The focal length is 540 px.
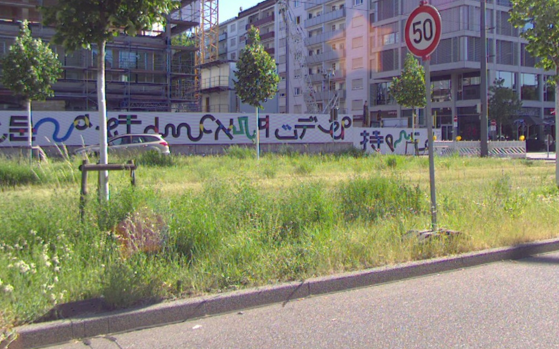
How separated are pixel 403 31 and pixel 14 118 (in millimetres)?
30240

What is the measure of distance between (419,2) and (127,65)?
3697 cm

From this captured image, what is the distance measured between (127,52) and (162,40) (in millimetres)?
2940

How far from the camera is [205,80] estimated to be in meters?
59.7

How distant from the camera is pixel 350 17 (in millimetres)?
77240

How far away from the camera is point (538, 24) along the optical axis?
11999 mm

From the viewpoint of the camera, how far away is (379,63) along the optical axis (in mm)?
65783

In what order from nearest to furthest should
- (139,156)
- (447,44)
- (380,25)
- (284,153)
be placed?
(139,156), (284,153), (447,44), (380,25)

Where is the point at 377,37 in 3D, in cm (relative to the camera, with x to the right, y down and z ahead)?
(1211, -1632, 6556)

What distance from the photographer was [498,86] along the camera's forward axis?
52480 millimetres

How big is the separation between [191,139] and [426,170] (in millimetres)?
20948

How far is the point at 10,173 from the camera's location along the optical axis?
14484mm

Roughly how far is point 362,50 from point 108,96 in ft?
143

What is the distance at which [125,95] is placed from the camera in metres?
40.3

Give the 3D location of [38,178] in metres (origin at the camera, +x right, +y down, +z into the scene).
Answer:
(-6.62, 0.10, 14.80)

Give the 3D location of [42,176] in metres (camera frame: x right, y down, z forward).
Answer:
(-6.54, 0.05, 14.83)

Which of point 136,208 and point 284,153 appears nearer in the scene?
point 136,208

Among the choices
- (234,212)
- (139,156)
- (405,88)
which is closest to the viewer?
(234,212)

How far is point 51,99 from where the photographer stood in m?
33.9

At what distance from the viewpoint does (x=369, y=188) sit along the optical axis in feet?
34.0

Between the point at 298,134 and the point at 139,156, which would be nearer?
the point at 139,156

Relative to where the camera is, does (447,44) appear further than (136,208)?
Yes

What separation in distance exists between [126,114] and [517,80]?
4529cm
